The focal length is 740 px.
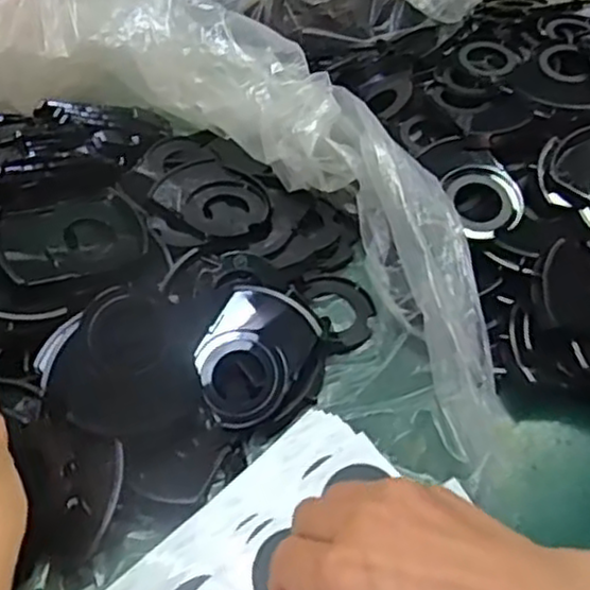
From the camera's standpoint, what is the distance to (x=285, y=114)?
18.21 inches

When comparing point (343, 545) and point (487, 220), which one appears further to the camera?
point (487, 220)

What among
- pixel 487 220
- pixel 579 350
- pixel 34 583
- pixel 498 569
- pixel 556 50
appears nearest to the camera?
pixel 498 569

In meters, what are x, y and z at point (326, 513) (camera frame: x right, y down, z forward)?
(0.013, 0.088, 0.320)

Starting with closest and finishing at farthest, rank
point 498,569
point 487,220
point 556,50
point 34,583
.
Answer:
point 498,569
point 34,583
point 487,220
point 556,50

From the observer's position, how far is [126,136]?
0.512 m

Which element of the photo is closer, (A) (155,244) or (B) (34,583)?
(B) (34,583)

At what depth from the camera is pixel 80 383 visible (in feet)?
1.311

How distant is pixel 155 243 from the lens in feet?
1.463

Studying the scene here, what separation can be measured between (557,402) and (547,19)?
300mm

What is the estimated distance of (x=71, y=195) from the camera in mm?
458

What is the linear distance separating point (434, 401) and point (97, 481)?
17.7 cm

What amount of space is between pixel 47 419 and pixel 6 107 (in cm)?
26.7

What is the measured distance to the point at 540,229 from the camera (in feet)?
1.447

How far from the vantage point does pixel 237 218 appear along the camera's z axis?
1.550 ft

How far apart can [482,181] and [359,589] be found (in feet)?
0.895

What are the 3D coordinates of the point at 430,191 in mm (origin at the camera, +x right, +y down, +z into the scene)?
(81, -62, 436)

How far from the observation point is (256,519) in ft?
1.226

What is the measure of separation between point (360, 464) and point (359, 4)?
397mm

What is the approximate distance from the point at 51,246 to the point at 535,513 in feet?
0.972

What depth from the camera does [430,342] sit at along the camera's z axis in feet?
1.344

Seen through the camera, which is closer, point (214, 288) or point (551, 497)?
point (551, 497)

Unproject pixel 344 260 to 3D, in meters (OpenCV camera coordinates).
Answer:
(0.033, -0.024, 0.492)
